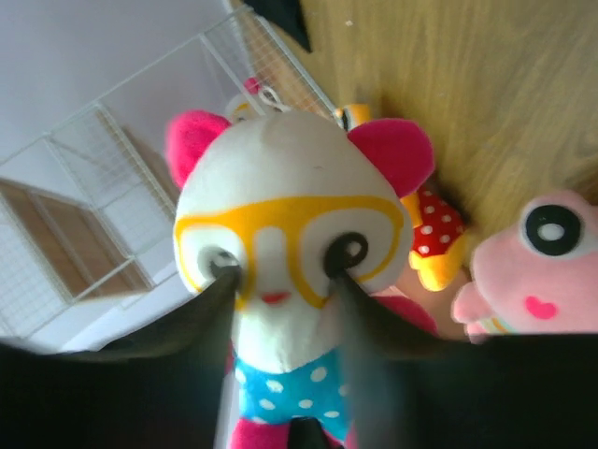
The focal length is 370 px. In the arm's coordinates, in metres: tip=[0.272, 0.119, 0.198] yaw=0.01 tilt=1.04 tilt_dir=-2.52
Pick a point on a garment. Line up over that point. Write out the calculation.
Garment: at (312, 390)
Going straight down, the gripper lands at: (393, 195)
Error right in the image ≈ 0.048 m, ignoring height (the point only appears left of the landing spot because of the viewpoint)
Error up in the image ≈ -0.023 m
Image right, in the arm's axes = (cos(yaw), sin(yaw)) = (cos(0.01), sin(0.01)) = (1.000, 0.010)
Image up, in the arm's axes = (-sin(yaw), cos(yaw)) = (-0.010, 1.000)
Move = error right × image right + error up × image up = 0.048 × (1.000, 0.010) + (-0.023) × (-0.010, 1.000) = (0.048, -0.023) m
New position = tip + move = (0.272, 0.119) + (0.048, -0.023) = (0.320, 0.096) m
Length of the move = √(0.048² + (-0.023)²) = 0.053 m
Lined up before moving (within 0.02 m)? 0.053 ≥ 0.02, so no
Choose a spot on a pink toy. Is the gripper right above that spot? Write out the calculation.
Pink toy: at (534, 285)
Going straight down, the gripper lands at: (393, 195)
Error right in the image ≈ 0.085 m
Error up in the image ≈ -0.060 m
Image right, in the arm's axes = (cos(yaw), sin(yaw)) = (cos(0.01), sin(0.01)) = (1.000, 0.010)
Image up, in the arm's axes = (-sin(yaw), cos(yaw)) = (-0.010, 1.000)
Move = error right × image right + error up × image up = 0.085 × (1.000, 0.010) + (-0.060) × (-0.010, 1.000) = (0.086, -0.059) m
New position = tip + move = (0.272, 0.119) + (0.086, -0.059) = (0.358, 0.060) m
Length of the move = √(0.086² + (-0.059)²) = 0.104 m
Lined up (within 0.02 m)? 0.104 ≥ 0.02, so no
